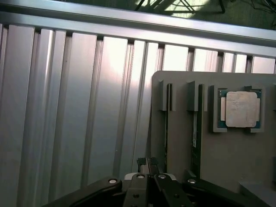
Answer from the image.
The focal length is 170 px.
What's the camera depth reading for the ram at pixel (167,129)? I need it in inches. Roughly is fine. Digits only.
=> 8
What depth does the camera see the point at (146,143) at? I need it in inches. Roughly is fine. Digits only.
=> 9
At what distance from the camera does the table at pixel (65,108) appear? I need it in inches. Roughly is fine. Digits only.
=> 9
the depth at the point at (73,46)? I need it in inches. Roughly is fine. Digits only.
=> 9
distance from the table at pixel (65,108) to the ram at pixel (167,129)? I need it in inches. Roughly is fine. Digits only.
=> 5
